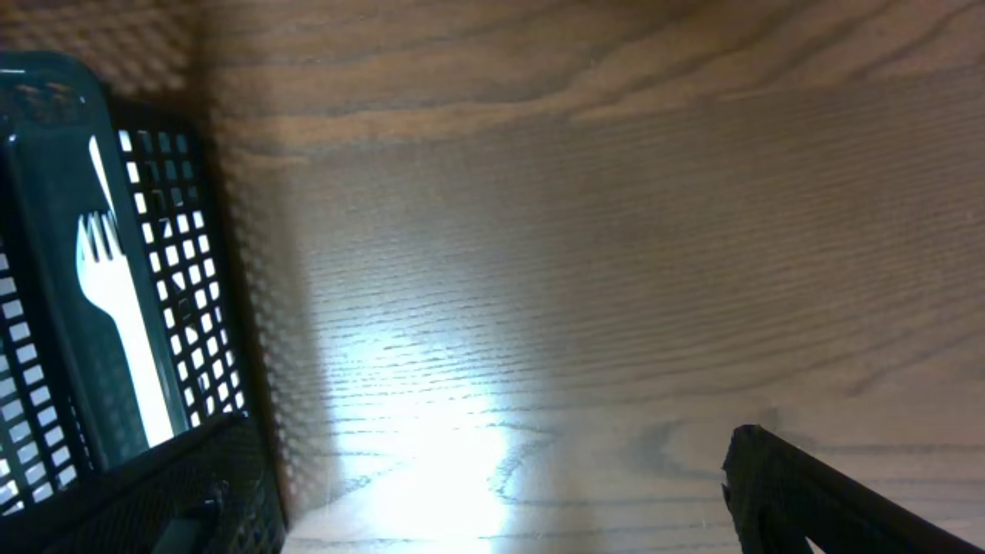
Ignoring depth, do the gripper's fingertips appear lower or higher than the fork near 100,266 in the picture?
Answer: Lower
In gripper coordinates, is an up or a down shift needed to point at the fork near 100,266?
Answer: Down
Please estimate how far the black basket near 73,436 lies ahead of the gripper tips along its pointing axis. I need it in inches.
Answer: 5.6 in
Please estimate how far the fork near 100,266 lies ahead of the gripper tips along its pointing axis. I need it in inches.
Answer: 6.5 in
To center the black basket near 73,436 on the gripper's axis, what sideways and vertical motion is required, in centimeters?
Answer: Left: 23.4 cm, down: 12.7 cm
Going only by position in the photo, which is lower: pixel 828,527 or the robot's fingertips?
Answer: Pixel 828,527
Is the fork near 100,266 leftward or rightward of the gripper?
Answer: Left
